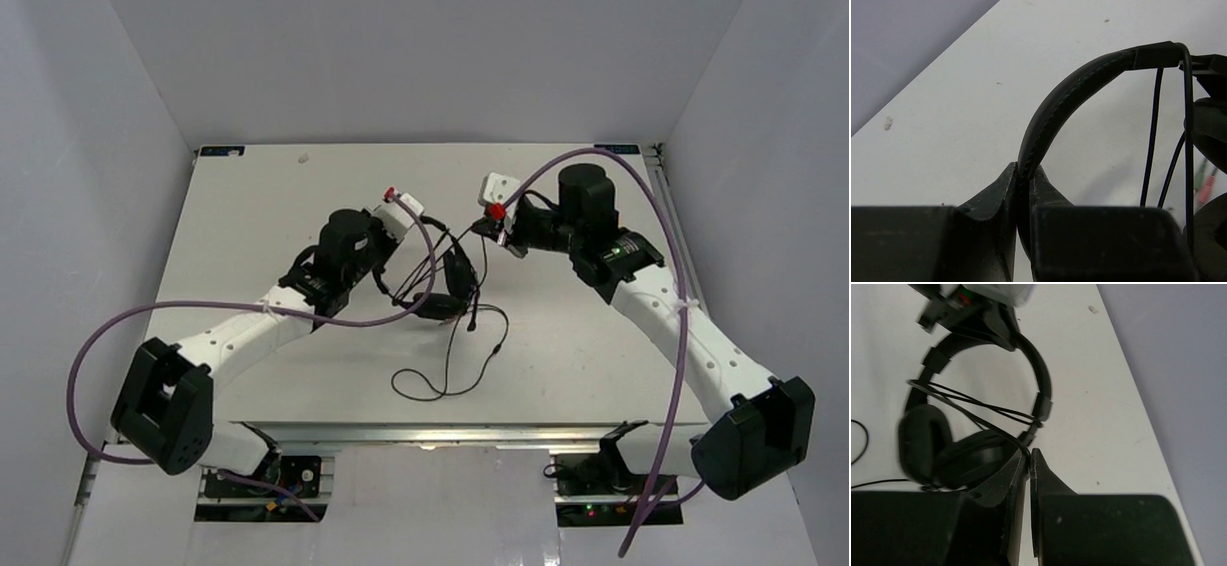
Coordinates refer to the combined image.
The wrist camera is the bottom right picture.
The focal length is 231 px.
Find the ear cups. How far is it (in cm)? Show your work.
Pixel: (924, 443)
Opposite edges: (905, 473), (937, 408)
Apparent size = sqrt((937 - 905)^2 + (473 - 408)^2) = 72 px
Actual size ≈ 8.0 cm
Distance = focal length * actual size / apparent size = 231 * 8.0 / 72 = 25.7 cm
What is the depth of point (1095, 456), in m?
0.495
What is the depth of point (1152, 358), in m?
0.567
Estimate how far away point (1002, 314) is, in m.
0.225
